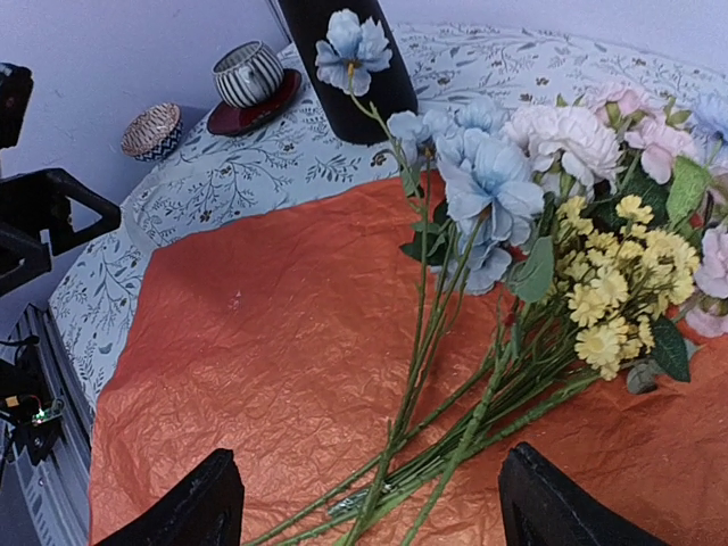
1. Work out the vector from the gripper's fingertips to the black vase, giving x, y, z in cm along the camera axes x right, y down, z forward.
(2.5, -22.3, 25.7)
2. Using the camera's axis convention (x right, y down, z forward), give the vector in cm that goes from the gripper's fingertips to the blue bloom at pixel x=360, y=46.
(-0.6, -22.5, 17.0)
